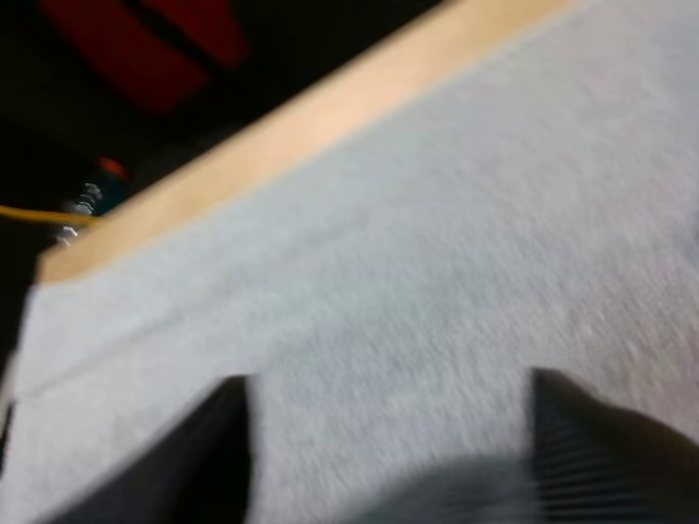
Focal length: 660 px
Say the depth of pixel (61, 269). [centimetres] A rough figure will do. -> 58 cm
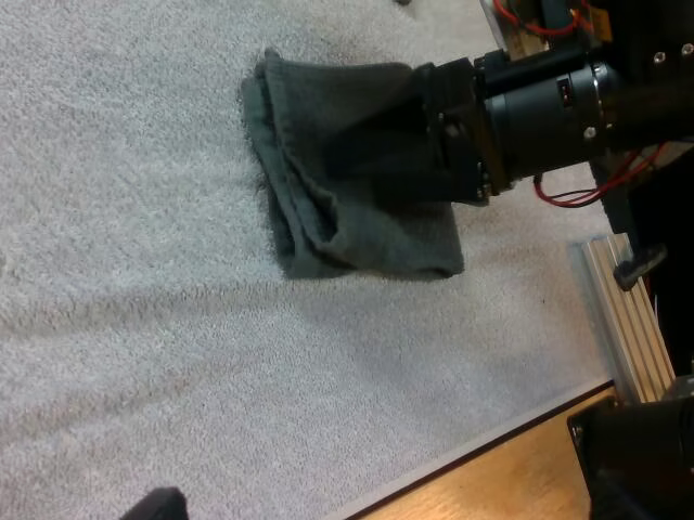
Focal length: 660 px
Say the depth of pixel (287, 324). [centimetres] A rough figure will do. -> 36 cm
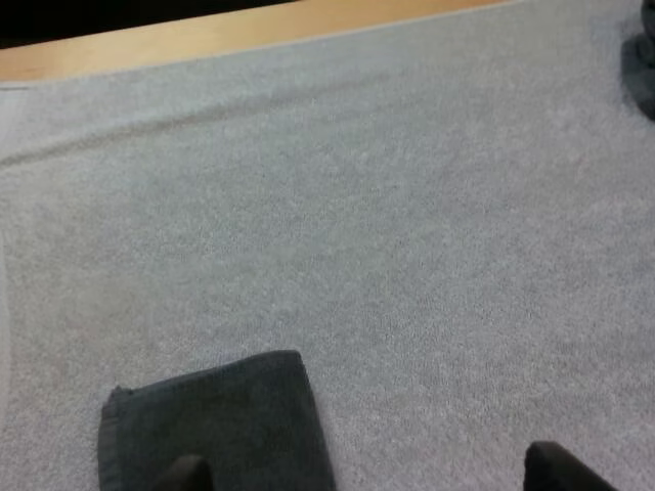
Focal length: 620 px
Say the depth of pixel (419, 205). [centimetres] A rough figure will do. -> 37 cm
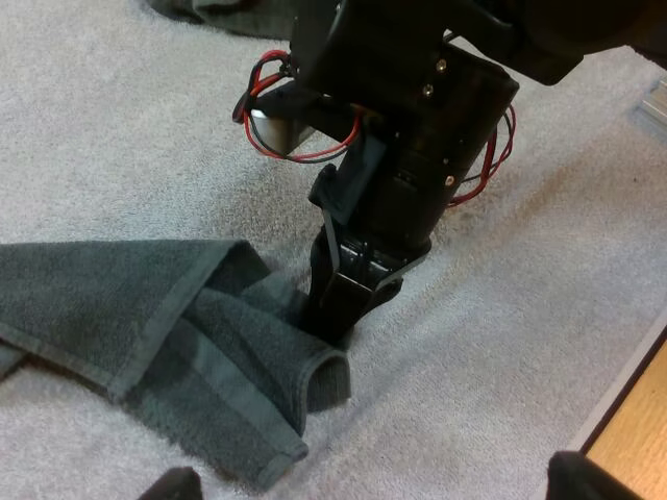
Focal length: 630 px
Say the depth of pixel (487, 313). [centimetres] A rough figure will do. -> 41 cm
